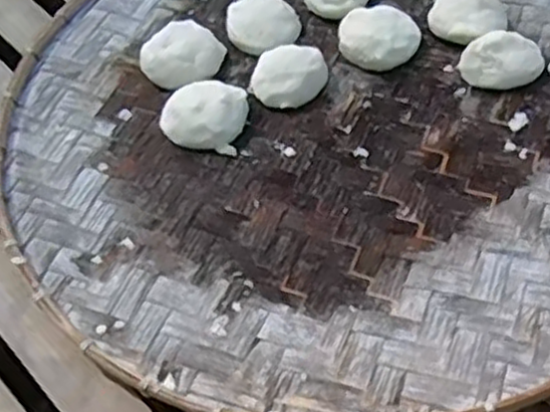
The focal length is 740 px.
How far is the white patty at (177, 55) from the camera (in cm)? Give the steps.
Edge pixels: (209, 29), (155, 85)
Physical size ≈ 8.3 cm
Size in pixels = √((209 − 155)² + (85 − 29)²) = 78 px
Depth = focal length × physical size ÷ size in pixels = 740 × 8.3 ÷ 78 = 78.7 cm
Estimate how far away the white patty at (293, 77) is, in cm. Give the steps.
Edge pixels: (250, 77), (329, 77)
Physical size ≈ 8.2 cm
Size in pixels = 329 − 250 = 79 px
Depth = focal length × physical size ÷ size in pixels = 740 × 8.2 ÷ 79 = 76.8 cm
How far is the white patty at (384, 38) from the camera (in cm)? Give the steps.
Edge pixels: (338, 38), (421, 38)
Physical size ≈ 9.1 cm
Size in pixels = 421 − 338 = 83 px
Depth = focal length × physical size ÷ size in pixels = 740 × 9.1 ÷ 83 = 81.1 cm
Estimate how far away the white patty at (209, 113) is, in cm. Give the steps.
Edge pixels: (159, 117), (247, 117)
Physical size ≈ 8.8 cm
Size in pixels = 247 − 159 = 88 px
Depth = focal length × physical size ÷ size in pixels = 740 × 8.8 ÷ 88 = 74.0 cm
